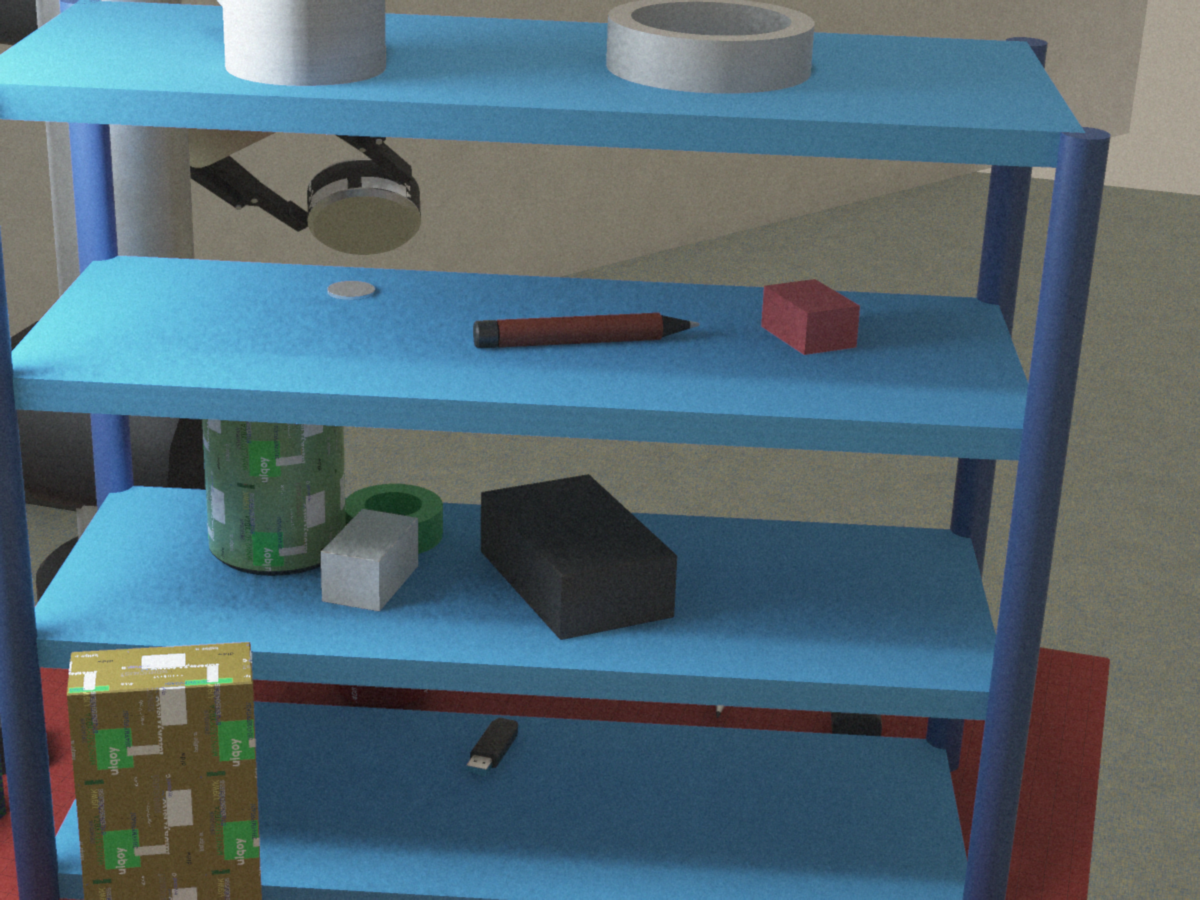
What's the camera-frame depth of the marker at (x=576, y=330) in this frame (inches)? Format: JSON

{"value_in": 39.6}

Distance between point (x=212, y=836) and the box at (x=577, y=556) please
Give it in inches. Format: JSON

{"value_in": 8.9}

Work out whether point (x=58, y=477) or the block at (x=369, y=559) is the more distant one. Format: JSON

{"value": "point (x=58, y=477)"}

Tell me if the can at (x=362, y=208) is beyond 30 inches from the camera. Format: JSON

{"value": true}

